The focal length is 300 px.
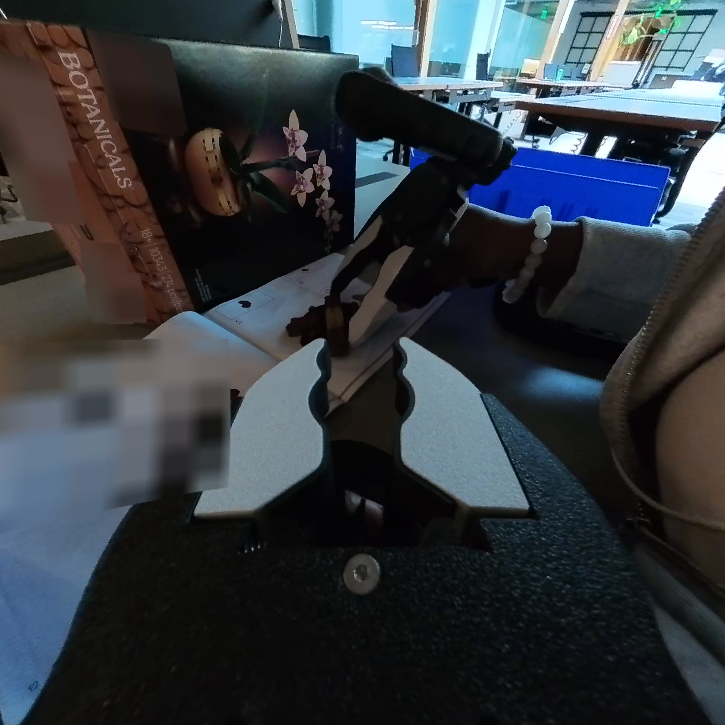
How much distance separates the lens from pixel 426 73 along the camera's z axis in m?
3.825

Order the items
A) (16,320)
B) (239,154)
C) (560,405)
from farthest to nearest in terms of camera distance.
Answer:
1. (16,320)
2. (239,154)
3. (560,405)

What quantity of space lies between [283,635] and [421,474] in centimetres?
3.9

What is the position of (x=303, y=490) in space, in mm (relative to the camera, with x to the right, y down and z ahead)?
(-13, 29, 68)

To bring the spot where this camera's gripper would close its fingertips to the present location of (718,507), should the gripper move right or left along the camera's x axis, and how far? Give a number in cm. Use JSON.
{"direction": "right", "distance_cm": 14.6}

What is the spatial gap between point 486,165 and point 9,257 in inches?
20.68

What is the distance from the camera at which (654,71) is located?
4.431 metres

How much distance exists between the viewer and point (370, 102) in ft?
0.570

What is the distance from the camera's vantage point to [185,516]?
0.205 ft

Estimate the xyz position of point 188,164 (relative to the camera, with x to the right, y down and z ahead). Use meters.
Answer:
(-0.133, -0.151, 0.233)

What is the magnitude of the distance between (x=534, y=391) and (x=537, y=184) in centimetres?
24.2

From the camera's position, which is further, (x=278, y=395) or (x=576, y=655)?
(x=278, y=395)

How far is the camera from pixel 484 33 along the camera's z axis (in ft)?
14.854

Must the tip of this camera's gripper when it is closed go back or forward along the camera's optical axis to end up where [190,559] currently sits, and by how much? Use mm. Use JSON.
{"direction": "back", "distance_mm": 89}

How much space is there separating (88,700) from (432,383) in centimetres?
9.1

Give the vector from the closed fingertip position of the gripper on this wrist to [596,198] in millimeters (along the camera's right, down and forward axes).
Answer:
(238, -157, 164)

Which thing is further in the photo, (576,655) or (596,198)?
(596,198)

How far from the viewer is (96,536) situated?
15.7 centimetres

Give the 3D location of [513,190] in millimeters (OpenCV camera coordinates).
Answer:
(175, -199, 351)

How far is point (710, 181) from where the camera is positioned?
3.156 metres

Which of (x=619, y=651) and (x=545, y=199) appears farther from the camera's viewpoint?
(x=545, y=199)

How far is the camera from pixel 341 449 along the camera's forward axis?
0.188 meters

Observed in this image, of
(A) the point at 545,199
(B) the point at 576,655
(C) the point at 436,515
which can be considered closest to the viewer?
(B) the point at 576,655

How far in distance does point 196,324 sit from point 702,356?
0.332 m

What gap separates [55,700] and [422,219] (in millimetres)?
246

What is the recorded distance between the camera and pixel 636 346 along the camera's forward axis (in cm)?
16.6

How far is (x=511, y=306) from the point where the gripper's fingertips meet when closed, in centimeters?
23.3
